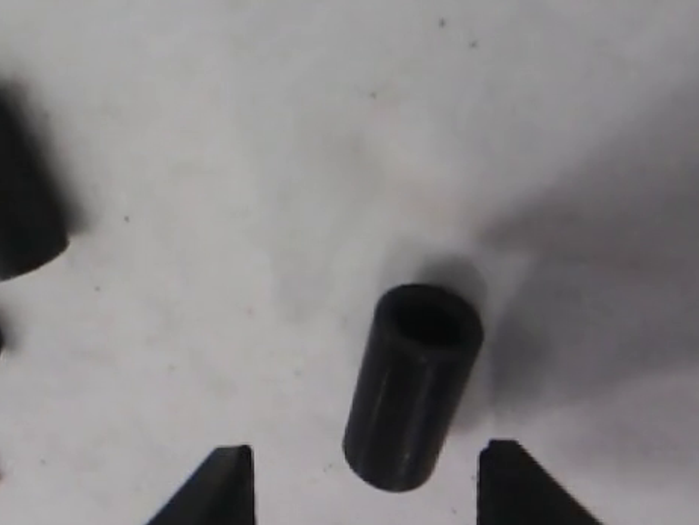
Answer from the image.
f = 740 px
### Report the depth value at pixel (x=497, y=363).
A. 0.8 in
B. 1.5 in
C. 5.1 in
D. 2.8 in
C.

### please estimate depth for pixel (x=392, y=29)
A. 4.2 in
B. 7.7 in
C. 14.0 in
A.

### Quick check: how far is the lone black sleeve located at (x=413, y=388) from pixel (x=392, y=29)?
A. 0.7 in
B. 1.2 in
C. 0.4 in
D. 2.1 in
D.

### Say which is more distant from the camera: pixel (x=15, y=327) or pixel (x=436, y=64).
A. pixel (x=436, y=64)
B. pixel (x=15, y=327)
B.

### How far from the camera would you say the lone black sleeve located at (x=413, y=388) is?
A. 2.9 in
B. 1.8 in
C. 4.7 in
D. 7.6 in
C.

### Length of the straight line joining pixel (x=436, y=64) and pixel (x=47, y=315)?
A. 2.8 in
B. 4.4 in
B.

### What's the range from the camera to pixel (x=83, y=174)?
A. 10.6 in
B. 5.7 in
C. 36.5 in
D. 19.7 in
B.

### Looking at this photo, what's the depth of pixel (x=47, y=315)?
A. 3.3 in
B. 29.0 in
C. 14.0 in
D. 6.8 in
D.

